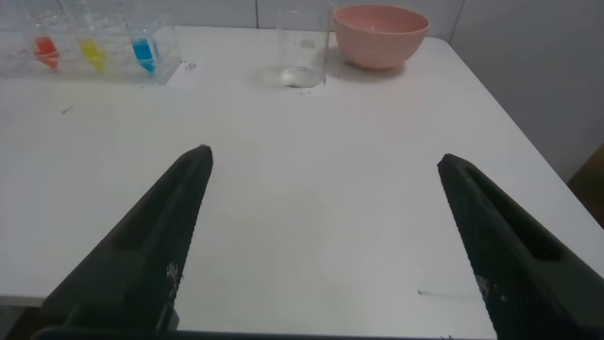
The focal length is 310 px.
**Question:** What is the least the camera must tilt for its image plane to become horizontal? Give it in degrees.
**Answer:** 47°.

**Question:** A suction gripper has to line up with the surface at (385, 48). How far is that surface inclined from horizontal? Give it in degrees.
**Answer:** 72°.

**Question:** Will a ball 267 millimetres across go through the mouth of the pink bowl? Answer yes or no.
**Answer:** No.

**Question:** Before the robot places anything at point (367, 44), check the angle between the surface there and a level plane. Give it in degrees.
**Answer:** 70°.

